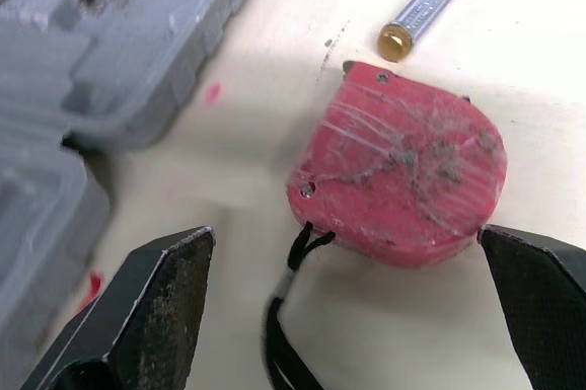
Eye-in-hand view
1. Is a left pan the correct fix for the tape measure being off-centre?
no
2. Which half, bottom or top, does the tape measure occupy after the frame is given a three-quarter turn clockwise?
top
